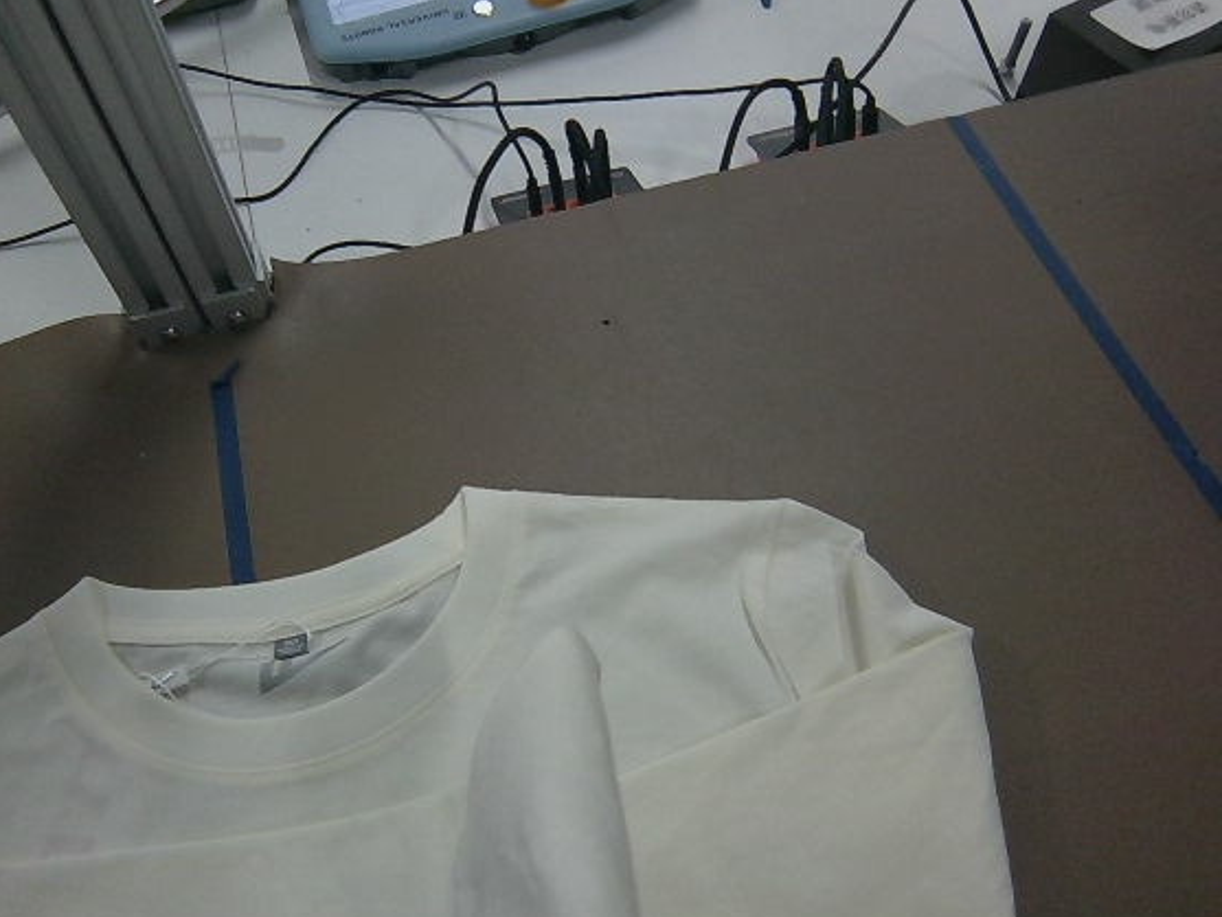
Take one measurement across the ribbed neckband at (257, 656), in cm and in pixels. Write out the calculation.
Physical size ≈ 17.3 cm
Endpoints: (79, 699), (500, 599)
Apparent size = √((500 - 79)² + (699 - 599)²) = 433 px
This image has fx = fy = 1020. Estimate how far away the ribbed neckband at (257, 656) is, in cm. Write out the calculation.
Distance from the camera = focal length · physical size / apparent size = 1020 · 17.3 / 433 = 40.8 cm
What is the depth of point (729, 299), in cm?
49.1
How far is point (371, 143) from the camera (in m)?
0.724
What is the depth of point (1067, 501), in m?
0.424
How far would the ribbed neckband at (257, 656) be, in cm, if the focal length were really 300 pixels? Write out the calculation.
Distance from the camera = focal length · physical size / apparent size = 300 · 17.3 / 433 = 12.0 cm
